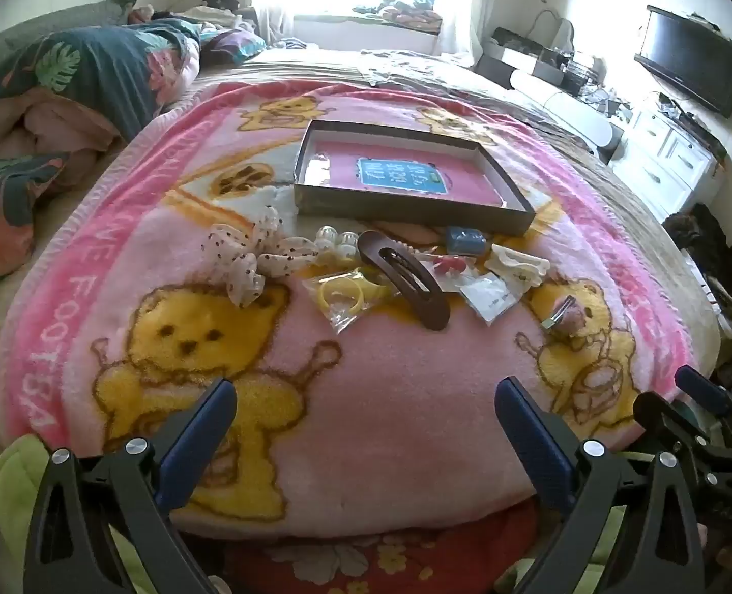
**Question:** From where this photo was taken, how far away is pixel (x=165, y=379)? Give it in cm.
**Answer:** roughly 19.8cm

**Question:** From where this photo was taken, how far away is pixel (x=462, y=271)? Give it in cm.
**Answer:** roughly 29.2cm

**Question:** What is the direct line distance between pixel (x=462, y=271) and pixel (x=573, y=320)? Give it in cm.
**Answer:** roughly 12.5cm

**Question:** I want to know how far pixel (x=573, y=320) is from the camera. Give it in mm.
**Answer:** roughly 258mm

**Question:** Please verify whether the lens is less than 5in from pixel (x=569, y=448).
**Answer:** yes

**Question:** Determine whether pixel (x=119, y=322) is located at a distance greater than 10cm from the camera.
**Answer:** yes

